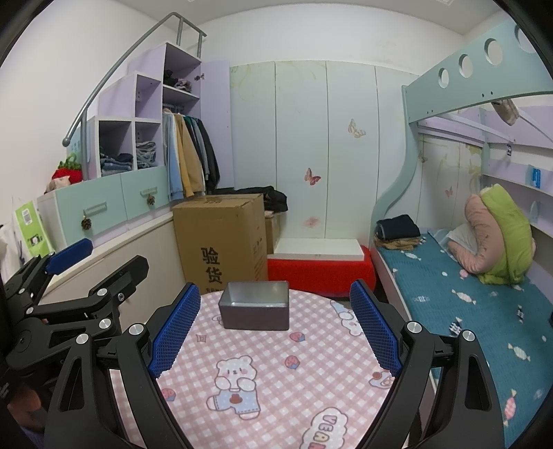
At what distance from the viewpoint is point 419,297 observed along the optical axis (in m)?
0.83

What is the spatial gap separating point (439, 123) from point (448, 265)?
3.686ft

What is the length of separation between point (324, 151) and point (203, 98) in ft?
3.54

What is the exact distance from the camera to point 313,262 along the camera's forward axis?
145.4 cm

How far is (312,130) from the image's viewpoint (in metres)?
1.48

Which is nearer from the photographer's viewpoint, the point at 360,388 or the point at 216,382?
the point at 360,388

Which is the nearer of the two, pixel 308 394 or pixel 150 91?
pixel 308 394

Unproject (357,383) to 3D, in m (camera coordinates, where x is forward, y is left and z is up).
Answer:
(0.271, -0.143, -0.260)

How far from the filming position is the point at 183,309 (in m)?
0.09

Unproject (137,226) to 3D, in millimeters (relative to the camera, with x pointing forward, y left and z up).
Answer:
(990, 728, 17)

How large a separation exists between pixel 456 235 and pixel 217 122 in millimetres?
2016

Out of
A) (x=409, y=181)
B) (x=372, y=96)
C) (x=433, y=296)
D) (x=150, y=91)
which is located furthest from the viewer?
(x=409, y=181)

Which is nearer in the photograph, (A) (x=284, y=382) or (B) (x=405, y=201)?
(A) (x=284, y=382)

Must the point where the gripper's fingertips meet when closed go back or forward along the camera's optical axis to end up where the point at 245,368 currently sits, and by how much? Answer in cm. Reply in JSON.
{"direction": "forward", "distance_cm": 19.7}

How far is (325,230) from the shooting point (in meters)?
1.73

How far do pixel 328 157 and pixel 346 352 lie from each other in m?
1.45

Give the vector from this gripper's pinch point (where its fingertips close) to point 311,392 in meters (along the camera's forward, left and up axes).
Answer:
(0.140, -0.062, -0.228)

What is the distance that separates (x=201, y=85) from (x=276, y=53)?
676 mm

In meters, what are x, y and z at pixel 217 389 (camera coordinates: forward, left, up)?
(0.277, 0.093, -0.269)

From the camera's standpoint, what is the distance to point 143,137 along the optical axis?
110.6cm

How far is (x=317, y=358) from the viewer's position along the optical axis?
0.34 metres

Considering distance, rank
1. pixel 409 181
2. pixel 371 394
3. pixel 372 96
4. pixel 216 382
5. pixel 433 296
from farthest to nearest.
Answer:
pixel 409 181, pixel 372 96, pixel 433 296, pixel 216 382, pixel 371 394

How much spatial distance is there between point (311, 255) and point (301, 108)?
3.646ft

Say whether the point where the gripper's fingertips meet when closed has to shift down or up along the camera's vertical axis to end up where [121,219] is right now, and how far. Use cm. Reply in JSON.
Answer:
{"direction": "up", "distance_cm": 8.6}

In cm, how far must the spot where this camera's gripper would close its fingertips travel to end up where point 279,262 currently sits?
136.7

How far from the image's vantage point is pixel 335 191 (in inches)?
63.18

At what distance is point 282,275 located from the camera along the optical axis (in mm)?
1500
